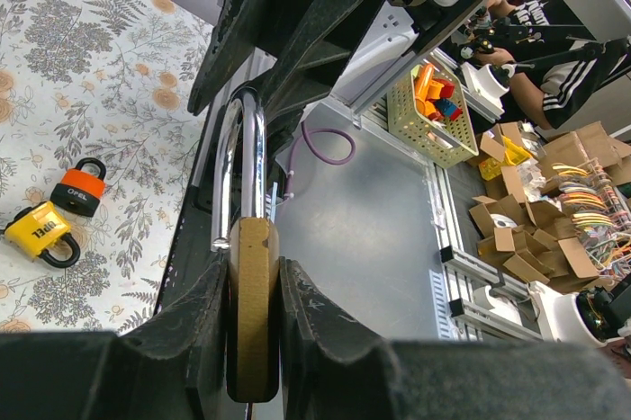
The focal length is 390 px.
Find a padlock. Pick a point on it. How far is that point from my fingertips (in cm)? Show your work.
Where the fingertips would meet: pixel (258, 268), depth ≈ 14.9 cm
Padlock: pixel (77, 192), depth ≈ 40.1 cm
Forward = object depth - fingertip depth = 40.1 - 14.9 = 25.2 cm
Right of the fingertips ≈ -19.2 cm
Down from the fingertips ≈ -4.7 cm
Total distance = √(forward² + right² + down²) = √(25.2² + (-19.2)² + (-4.7)²) = 32.0 cm
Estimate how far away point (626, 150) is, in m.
3.109
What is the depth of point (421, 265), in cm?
70.5
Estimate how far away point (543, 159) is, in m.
3.213
